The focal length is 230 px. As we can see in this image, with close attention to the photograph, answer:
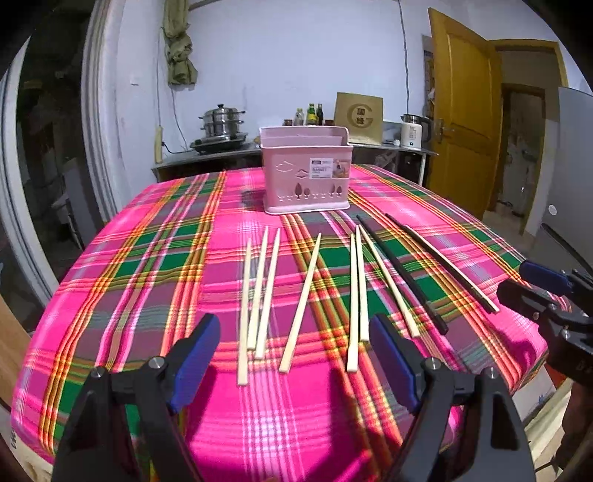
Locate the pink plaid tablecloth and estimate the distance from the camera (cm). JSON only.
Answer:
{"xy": [148, 260], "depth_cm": 26.3}

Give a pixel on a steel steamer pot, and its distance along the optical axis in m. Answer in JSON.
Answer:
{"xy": [221, 124], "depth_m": 1.208}

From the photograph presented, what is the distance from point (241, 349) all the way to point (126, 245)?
0.926ft

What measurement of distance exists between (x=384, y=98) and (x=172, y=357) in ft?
6.50

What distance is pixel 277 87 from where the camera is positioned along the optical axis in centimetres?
133.9

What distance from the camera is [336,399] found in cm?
12.6

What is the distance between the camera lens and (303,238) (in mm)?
298

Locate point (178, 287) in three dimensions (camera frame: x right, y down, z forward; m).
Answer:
(-0.122, 0.035, 0.219)

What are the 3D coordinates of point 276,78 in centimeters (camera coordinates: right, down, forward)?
(-12.2, -129.0, 129.7)

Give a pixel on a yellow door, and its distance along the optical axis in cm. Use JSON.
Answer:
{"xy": [461, 111], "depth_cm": 108.0}

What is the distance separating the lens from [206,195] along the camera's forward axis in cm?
46.5

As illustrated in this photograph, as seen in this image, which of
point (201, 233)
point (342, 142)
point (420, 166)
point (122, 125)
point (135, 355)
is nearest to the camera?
point (135, 355)

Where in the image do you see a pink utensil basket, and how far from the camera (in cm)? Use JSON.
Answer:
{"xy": [307, 180], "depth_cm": 34.7}

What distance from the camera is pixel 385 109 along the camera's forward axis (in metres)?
1.44

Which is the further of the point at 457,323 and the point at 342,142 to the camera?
the point at 342,142

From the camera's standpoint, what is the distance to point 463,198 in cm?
147.7

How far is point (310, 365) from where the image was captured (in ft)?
0.49

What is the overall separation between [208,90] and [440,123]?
1703 mm

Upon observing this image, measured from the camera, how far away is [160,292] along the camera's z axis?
21.1 centimetres

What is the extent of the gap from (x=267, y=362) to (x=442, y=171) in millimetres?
1769

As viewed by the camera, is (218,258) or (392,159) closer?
(218,258)
